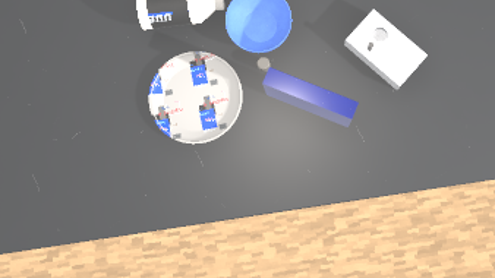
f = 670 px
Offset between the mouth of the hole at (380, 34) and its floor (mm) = 10
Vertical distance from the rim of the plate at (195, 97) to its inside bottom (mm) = 11
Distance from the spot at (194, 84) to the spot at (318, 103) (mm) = 229
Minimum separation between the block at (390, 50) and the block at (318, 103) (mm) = 73
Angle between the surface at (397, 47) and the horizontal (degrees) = 0
